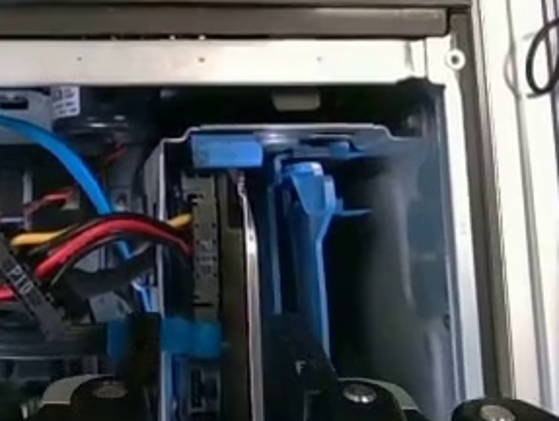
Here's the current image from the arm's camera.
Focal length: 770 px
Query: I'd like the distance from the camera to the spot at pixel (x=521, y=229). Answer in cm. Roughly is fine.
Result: 39cm
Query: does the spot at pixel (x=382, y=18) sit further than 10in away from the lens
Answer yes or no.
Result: No
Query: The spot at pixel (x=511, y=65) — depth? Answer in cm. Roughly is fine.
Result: 39cm
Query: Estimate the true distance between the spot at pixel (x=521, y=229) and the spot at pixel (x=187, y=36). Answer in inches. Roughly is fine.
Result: 10in
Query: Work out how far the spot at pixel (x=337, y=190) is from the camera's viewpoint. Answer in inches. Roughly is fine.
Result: 10in
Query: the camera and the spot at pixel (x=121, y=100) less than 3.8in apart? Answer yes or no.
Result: No
